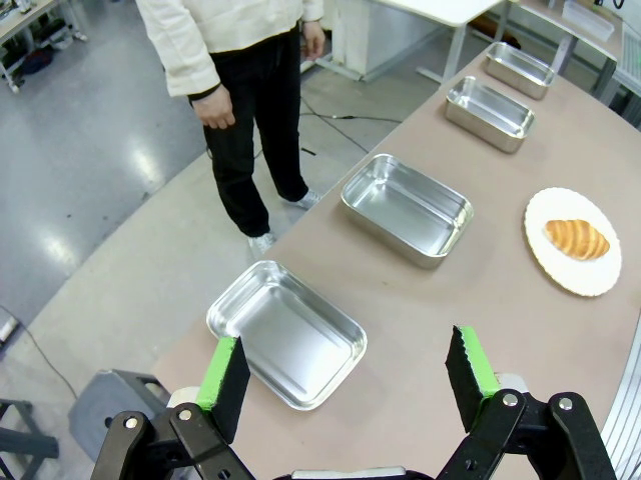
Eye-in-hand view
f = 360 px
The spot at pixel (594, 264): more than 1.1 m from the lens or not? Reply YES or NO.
NO.
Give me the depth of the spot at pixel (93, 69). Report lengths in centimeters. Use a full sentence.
Measured from the camera, the spot at pixel (93, 69) is 254.2 cm away.
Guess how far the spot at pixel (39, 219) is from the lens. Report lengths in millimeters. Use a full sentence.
Seen from the camera, the spot at pixel (39, 219) lies at a depth of 1730 mm.
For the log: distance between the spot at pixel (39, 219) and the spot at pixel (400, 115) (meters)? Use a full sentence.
The direct distance between the spot at pixel (39, 219) and the spot at pixel (400, 115) works out to 2.269 m.
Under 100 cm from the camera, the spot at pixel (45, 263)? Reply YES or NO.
NO.
